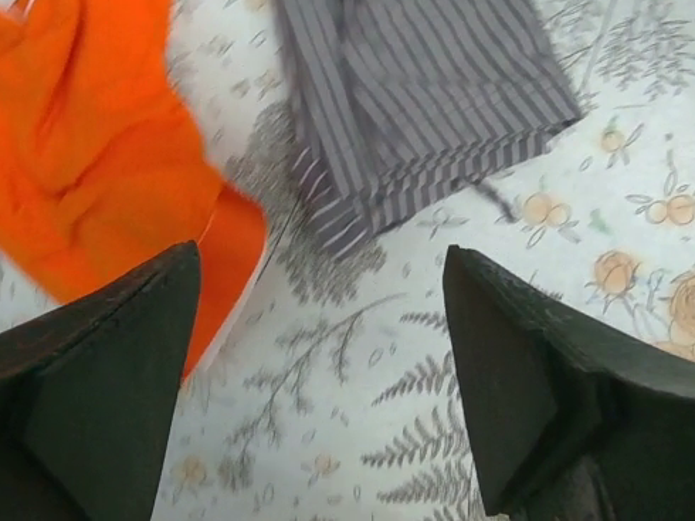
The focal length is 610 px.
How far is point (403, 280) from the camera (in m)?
0.279
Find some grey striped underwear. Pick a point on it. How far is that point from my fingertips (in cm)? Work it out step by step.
Where the fingertips would meet: pixel (317, 264), depth: about 14.9 cm
Grey striped underwear: pixel (434, 98), depth: about 27.0 cm
Forward = object depth - fingertip depth = 27.0 - 14.9 = 12.1 cm
Right of the fingertips: about 5.0 cm
Down from the fingertips: about -5.8 cm
Total distance = sqrt(forward^2 + right^2 + down^2) = sqrt(12.1^2 + 5.0^2 + (-5.8)^2) = 14.3 cm
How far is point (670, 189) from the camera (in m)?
0.261
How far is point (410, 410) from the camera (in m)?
0.283
